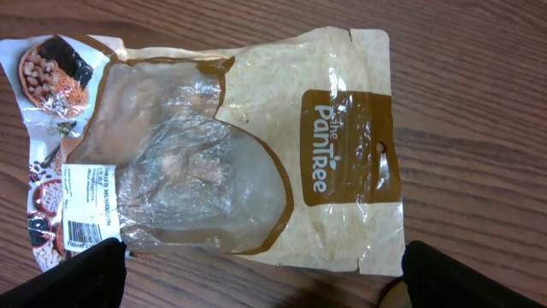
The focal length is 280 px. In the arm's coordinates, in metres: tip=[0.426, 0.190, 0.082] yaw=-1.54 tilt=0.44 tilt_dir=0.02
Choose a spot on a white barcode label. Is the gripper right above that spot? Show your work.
White barcode label: pixel (90, 204)
Where the gripper would land: (270, 214)
Gap right in the picture ≈ -0.098 m
Gap up in the picture ≈ 0.006 m
Picture right, in the arm's axes = (cos(yaw), sin(yaw)) = (cos(-1.54), sin(-1.54)) = (0.031, -1.000)
Picture up, in the arm's axes = (-sin(yaw), cos(yaw)) = (1.000, 0.031)
Move = gap right × picture right + gap up × picture up = -0.098 × (0.031, -1.000) + 0.006 × (1.000, 0.031) = (0.003, 0.098) m
Target = tip + move = (0.426, 0.190) + (0.003, 0.098) = (0.429, 0.288) m
Distance to move = √(0.003² + 0.098²) = 0.098 m
Lined up (within 0.02 m)? 0.098 ≥ 0.02, so no
